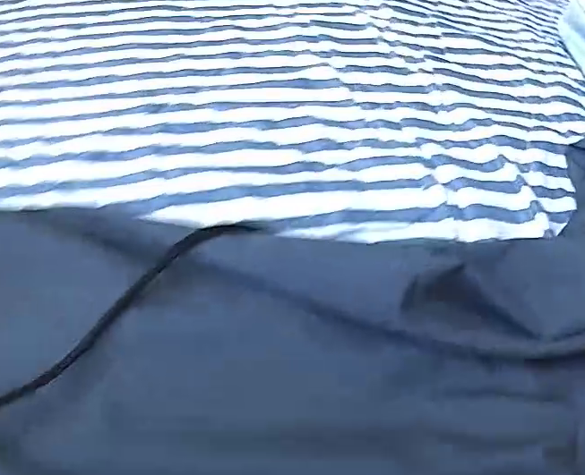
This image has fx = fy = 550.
For the spot at x=125, y=435 versus the spot at x=432, y=84, closer to the camera is the spot at x=125, y=435.
The spot at x=38, y=123 lies at roughly 36.4 centimeters from the camera.
Comparing how far the spot at x=30, y=358 and the spot at x=543, y=344 are from the camera, the nearer is the spot at x=30, y=358.
